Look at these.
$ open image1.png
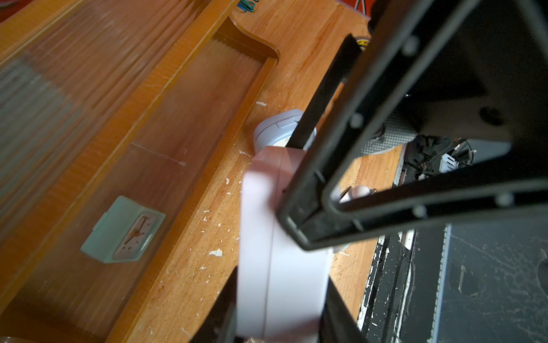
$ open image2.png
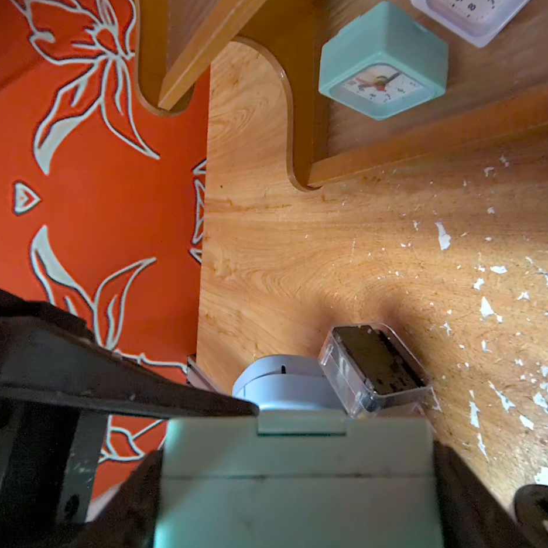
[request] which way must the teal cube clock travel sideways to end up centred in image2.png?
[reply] left
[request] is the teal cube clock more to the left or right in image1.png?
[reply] left
